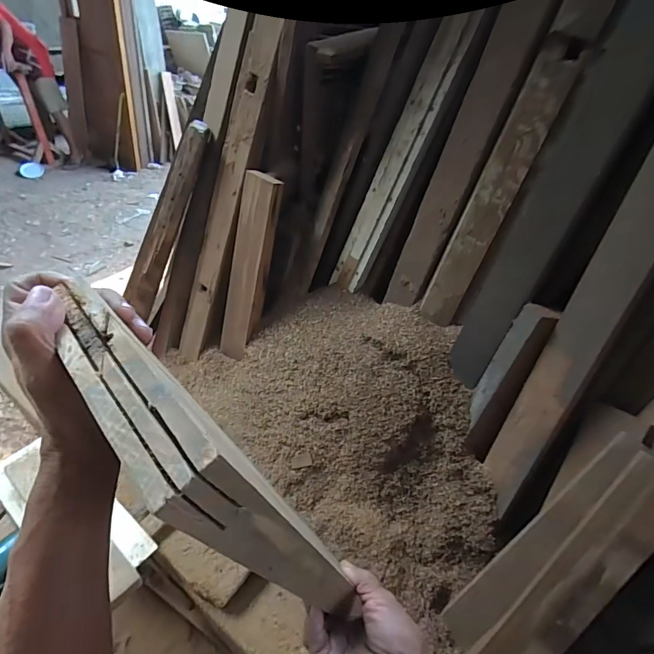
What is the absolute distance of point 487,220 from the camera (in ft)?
3.44

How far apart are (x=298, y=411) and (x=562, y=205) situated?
0.88 metres

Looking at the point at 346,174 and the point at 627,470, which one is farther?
the point at 346,174

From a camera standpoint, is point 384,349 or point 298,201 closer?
point 384,349

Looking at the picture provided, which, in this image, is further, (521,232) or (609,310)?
(521,232)

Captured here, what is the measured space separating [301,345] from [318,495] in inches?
17.61

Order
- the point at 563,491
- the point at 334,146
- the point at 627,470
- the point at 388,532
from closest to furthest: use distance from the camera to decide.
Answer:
the point at 627,470
the point at 563,491
the point at 388,532
the point at 334,146

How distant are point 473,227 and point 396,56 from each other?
49.2cm

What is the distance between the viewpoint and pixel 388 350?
1208 mm

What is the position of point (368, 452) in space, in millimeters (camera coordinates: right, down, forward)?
(118, 362, 1180)

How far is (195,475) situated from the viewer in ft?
0.55

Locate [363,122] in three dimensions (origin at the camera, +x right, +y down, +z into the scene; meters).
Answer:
(0.103, -0.578, 1.164)

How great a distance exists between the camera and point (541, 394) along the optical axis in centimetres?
102.1

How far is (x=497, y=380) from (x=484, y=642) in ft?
2.12

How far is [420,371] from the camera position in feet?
3.88

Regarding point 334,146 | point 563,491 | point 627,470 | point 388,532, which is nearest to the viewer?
point 627,470

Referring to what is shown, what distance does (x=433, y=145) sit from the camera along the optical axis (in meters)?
1.09

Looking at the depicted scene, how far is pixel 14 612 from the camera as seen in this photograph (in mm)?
248

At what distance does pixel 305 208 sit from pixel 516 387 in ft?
2.74

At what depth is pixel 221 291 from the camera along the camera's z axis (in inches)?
56.84

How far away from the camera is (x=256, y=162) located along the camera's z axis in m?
1.27

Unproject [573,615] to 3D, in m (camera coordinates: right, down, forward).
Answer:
(0.550, 0.644, 0.919)

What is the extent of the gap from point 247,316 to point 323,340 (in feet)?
0.97
